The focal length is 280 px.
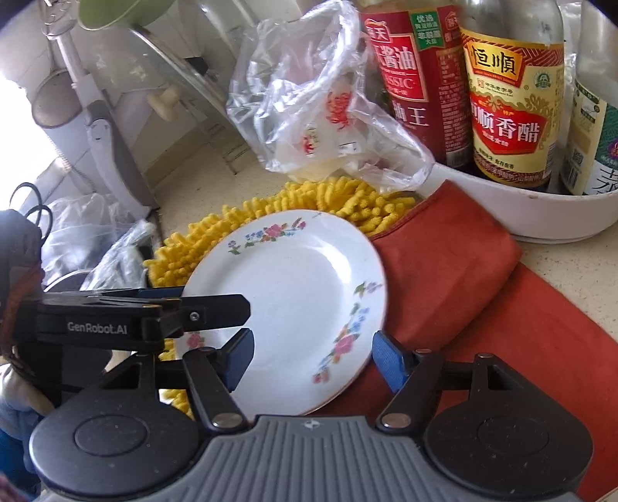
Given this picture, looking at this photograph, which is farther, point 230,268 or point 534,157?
point 230,268

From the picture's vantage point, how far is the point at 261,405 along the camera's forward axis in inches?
6.53

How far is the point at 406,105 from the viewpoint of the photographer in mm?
164

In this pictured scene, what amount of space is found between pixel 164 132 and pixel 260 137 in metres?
0.419

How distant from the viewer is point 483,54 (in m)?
0.097

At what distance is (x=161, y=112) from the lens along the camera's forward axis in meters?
0.329

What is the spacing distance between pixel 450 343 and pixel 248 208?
209 mm

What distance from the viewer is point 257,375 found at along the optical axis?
0.187 meters

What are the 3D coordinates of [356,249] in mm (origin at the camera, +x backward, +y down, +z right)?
(-203, -13, 32)

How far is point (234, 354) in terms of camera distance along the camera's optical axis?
10.2 centimetres

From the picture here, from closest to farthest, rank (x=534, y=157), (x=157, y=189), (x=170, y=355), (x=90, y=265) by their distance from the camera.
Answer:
(x=534, y=157) < (x=170, y=355) < (x=90, y=265) < (x=157, y=189)

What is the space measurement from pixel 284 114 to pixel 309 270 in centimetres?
11.6

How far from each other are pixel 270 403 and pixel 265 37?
0.899 ft

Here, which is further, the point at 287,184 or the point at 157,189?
the point at 157,189

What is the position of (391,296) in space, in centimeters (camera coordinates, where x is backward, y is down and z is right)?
(-18.1, 1.9, 5.2)

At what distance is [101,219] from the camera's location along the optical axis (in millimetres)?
370

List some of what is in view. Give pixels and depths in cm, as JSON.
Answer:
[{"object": "white tub", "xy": [522, 209], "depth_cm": 14.9}]

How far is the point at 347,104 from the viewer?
17.2 centimetres
